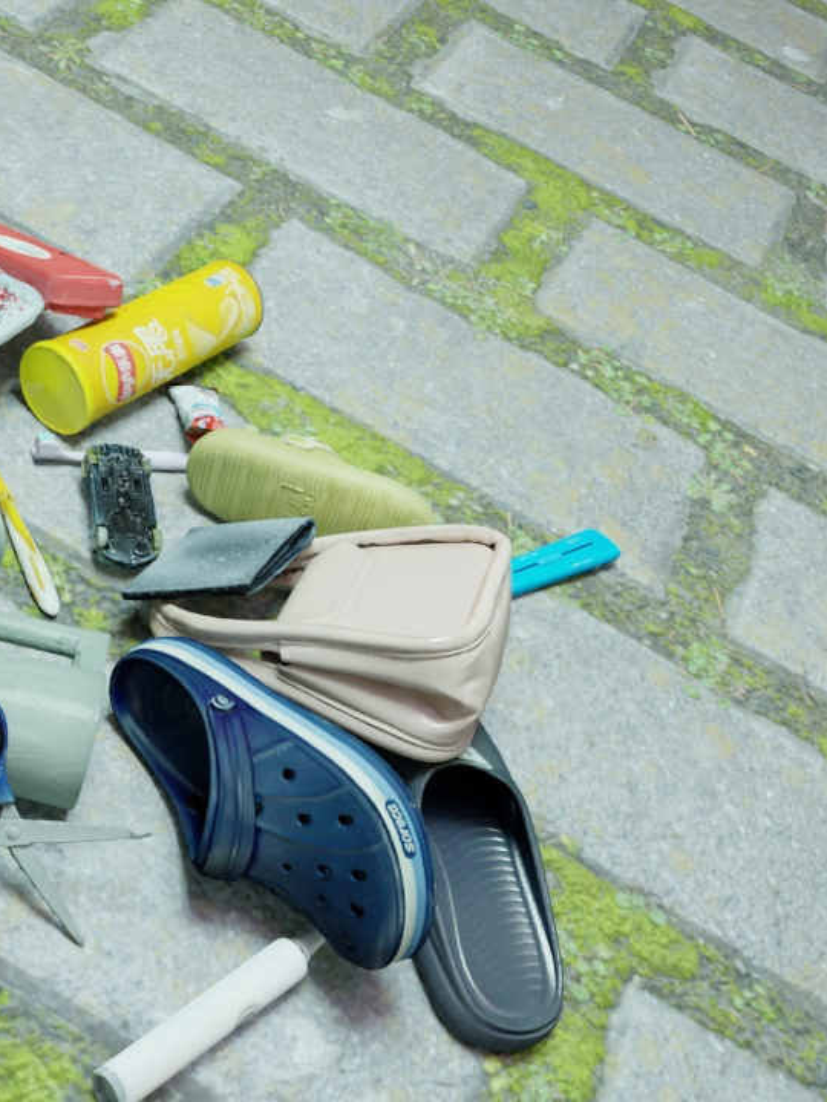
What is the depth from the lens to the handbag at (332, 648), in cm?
92.0
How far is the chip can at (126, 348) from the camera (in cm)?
109.1
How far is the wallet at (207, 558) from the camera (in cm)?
94.5
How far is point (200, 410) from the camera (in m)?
1.066
